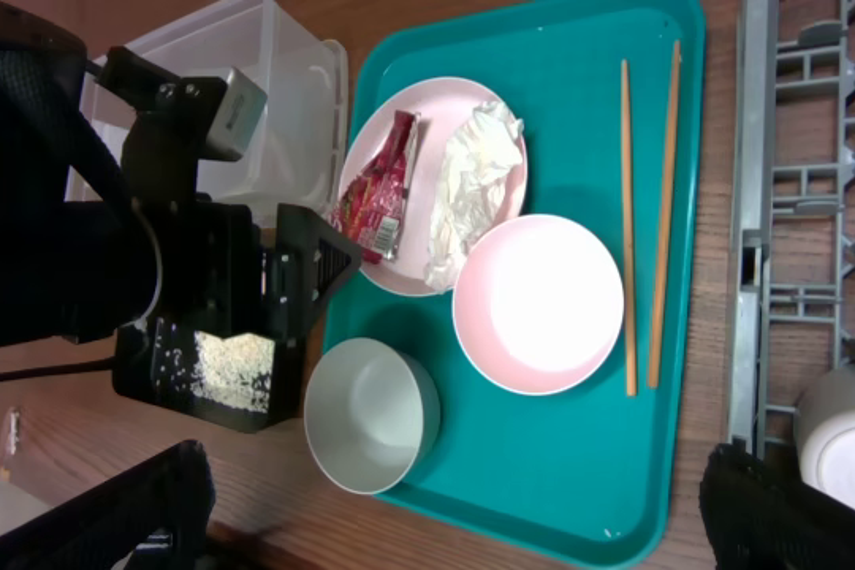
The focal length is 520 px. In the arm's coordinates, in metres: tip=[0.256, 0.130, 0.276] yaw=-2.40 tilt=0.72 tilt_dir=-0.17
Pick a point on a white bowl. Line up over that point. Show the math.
White bowl: at (372, 409)
Going straight down, the gripper lands at: (655, 382)
Gap right in the picture: about -0.236 m
Gap up in the picture: about -0.034 m
Picture right, in the arm's axes = (cos(yaw), sin(yaw)) = (cos(-2.40), sin(-2.40)) = (-0.737, -0.675)
Picture up, in the arm's axes = (-sin(yaw), cos(yaw)) = (0.675, -0.737)
Move = gap right * picture right + gap up * picture up = -0.236 * (-0.737, -0.675) + (-0.034) * (0.675, -0.737) = (0.151, 0.184) m
Goal = tip + move = (0.256, 0.130) + (0.151, 0.184) = (0.407, 0.314) m
Distance to move = sqrt(0.151^2 + 0.184^2) = 0.238 m
Lined up already (within 0.02 m)? 0.238 >= 0.02, so no
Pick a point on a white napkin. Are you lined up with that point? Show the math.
White napkin: at (482, 151)
Going straight down, the gripper lands at: (655, 382)
Gap right in the picture: about -0.115 m
Gap up in the picture: about 0.169 m
Picture right, in the arm's axes = (cos(yaw), sin(yaw)) = (cos(-2.40), sin(-2.40)) = (-0.737, -0.675)
Picture up, in the arm's axes = (-sin(yaw), cos(yaw)) = (0.675, -0.737)
Move = gap right * picture right + gap up * picture up = -0.115 * (-0.737, -0.675) + 0.169 * (0.675, -0.737) = (0.199, -0.047) m
Goal = tip + move = (0.256, 0.130) + (0.199, -0.047) = (0.455, 0.083) m
Distance to move = sqrt(0.199^2 + (-0.047)^2) = 0.204 m
Lined up (within 0.02 m)? 0.204 >= 0.02, so no
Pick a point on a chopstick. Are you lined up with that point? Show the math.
Chopstick: at (675, 62)
Going straight down, the gripper lands at: (655, 382)
Gap right in the picture: about 0.021 m
Gap up in the picture: about 0.218 m
Picture right, in the arm's axes = (cos(yaw), sin(yaw)) = (cos(-2.40), sin(-2.40)) = (-0.737, -0.675)
Picture up, in the arm's axes = (-sin(yaw), cos(yaw)) = (0.675, -0.737)
Move = gap right * picture right + gap up * picture up = 0.021 * (-0.737, -0.675) + 0.218 * (0.675, -0.737) = (0.132, -0.175) m
Goal = tip + move = (0.256, 0.130) + (0.132, -0.175) = (0.388, -0.045) m
Distance to move = sqrt(0.132^2 + (-0.175)^2) = 0.219 m
Lined up (within 0.02 m)? 0.219 >= 0.02, so no
